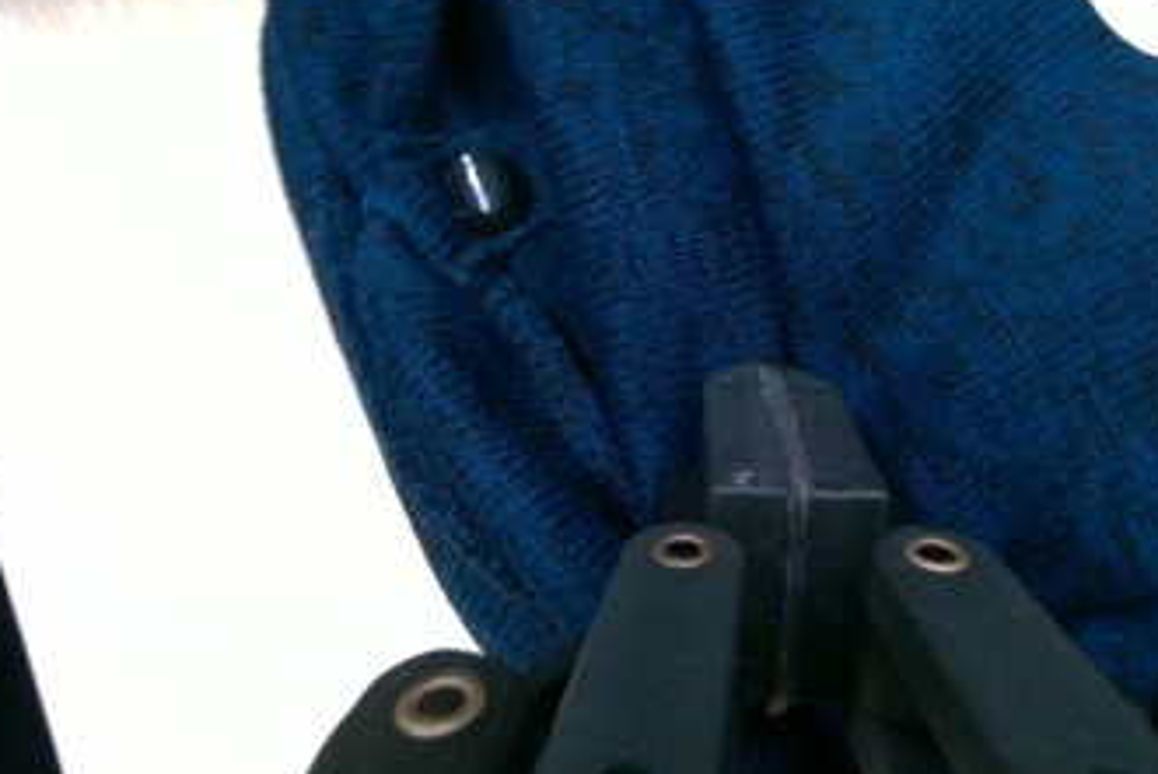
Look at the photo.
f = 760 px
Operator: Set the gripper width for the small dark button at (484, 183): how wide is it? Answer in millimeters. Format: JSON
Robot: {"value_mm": 12}
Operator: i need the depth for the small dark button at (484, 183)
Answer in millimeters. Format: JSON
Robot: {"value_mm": 119}
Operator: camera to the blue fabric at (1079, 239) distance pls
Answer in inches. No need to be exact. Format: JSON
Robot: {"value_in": 4}
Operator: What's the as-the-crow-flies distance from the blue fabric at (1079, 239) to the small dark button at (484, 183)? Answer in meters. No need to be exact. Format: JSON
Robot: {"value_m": 0.09}
